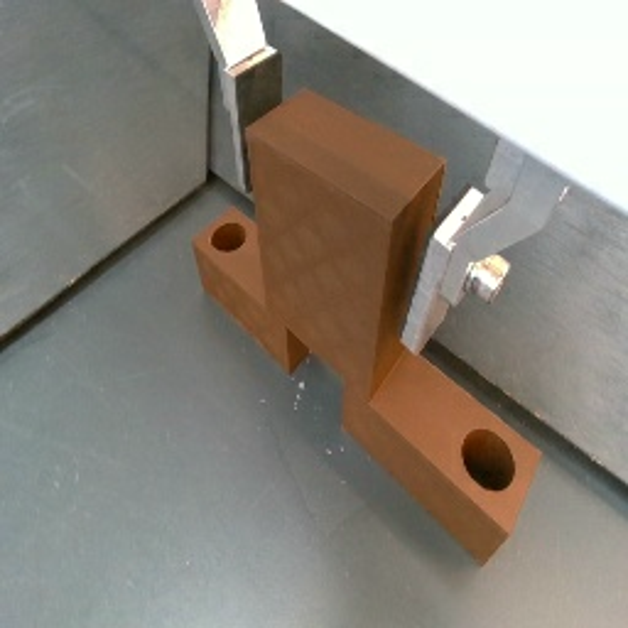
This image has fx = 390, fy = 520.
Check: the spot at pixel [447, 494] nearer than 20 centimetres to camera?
yes
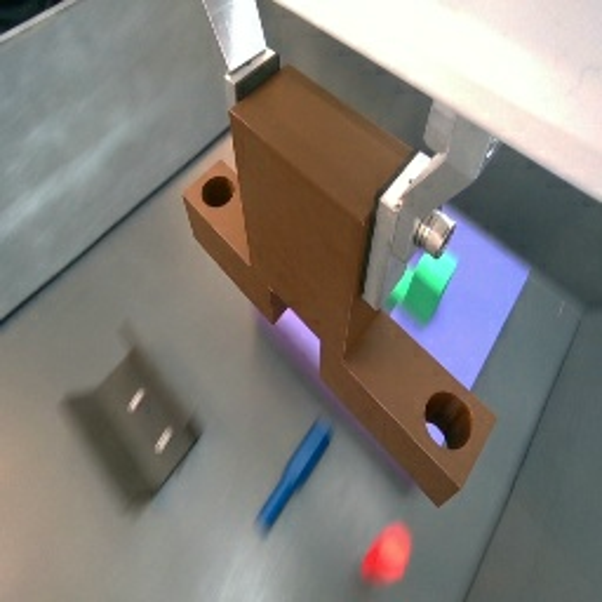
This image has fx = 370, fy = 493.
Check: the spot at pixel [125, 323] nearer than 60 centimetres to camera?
yes
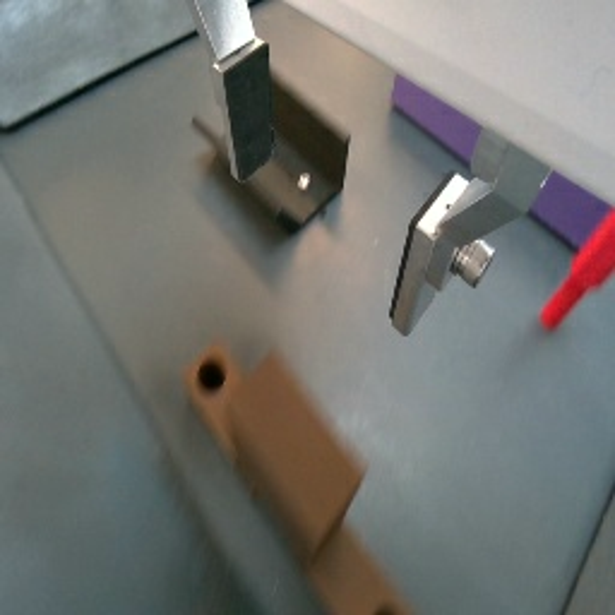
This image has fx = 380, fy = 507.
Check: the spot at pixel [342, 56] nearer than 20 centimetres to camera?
no
